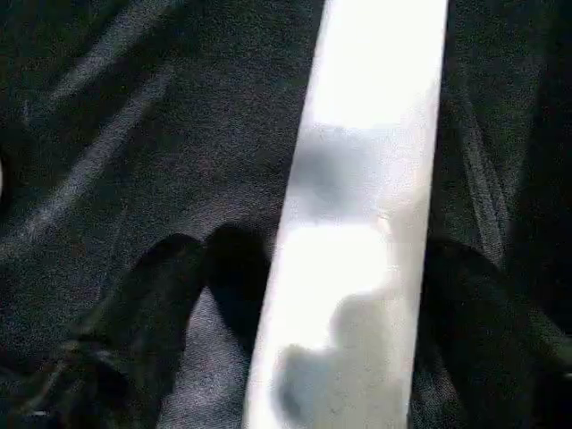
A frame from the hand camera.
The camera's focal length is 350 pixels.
Estimate the distance between the camera and the spot at pixel (383,180).
Answer: 8.1 centimeters.
Please give distance of the spot at pixel (497,369) from the leg at pixel (357,223).
Answer: 3.9 centimeters.
How much is the distance from the spot at pixel (357,366) to the spot at pixel (496,374)?
Answer: 2.7 centimeters.
What's the distance to the leg at pixel (357,223) from the camera position?
Answer: 7.9 centimeters.
